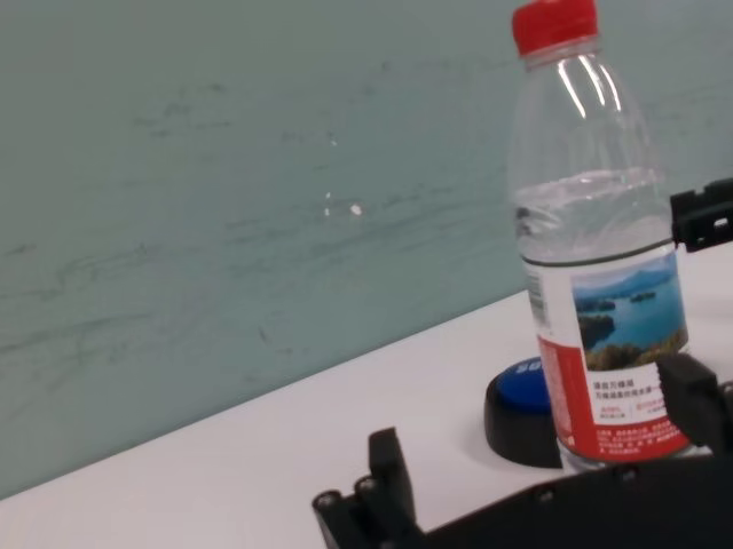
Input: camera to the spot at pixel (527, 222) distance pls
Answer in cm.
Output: 28.3cm or so.
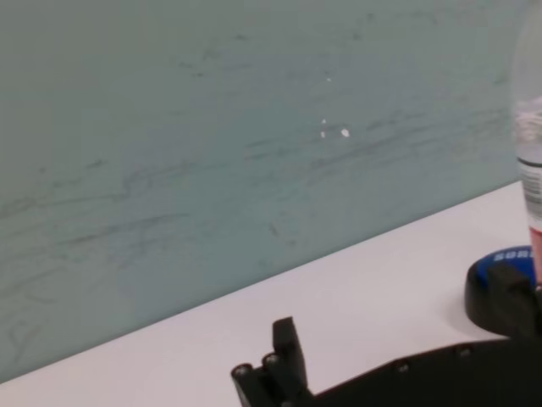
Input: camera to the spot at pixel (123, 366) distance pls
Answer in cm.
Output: 42.9cm or so.
